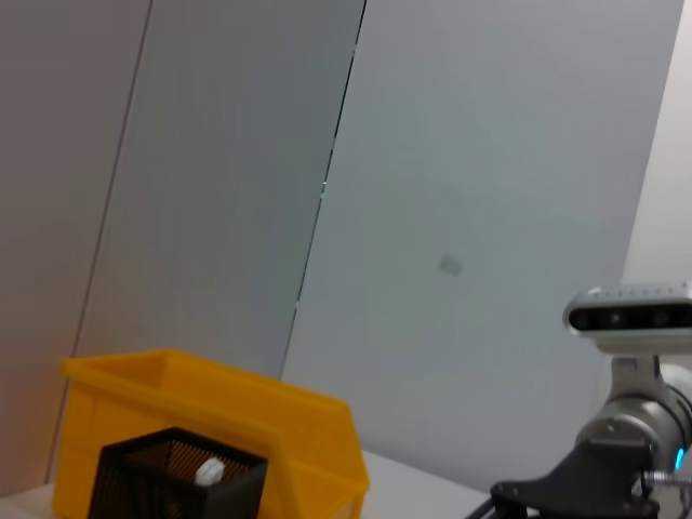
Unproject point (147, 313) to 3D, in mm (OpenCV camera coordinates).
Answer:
(-182, 49, 630)

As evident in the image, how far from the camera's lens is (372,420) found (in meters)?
0.892

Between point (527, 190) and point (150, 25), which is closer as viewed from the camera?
point (150, 25)

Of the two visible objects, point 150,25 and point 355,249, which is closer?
point 150,25

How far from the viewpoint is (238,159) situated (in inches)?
28.18

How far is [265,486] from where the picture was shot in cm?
43.5

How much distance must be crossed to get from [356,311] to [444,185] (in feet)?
0.687

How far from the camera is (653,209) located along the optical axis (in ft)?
5.199

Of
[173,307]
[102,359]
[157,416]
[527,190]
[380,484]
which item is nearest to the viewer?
[157,416]

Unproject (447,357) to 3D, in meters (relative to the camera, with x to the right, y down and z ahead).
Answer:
(0.142, 0.125, 0.865)

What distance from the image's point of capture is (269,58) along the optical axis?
73.1cm

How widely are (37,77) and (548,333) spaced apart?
0.635 meters

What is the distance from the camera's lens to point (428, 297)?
87.6cm

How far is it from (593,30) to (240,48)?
1.485 ft

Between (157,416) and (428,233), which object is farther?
(428,233)

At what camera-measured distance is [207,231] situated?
691 mm

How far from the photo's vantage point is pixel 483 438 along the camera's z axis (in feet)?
2.776

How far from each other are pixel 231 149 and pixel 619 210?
1.543ft

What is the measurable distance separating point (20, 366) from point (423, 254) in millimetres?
524

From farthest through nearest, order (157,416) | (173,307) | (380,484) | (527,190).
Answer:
(527,190) → (380,484) → (173,307) → (157,416)

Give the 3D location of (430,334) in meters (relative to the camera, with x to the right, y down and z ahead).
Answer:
(0.122, 0.096, 0.873)

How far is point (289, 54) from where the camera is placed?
76.8 cm

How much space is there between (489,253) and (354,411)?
281 mm
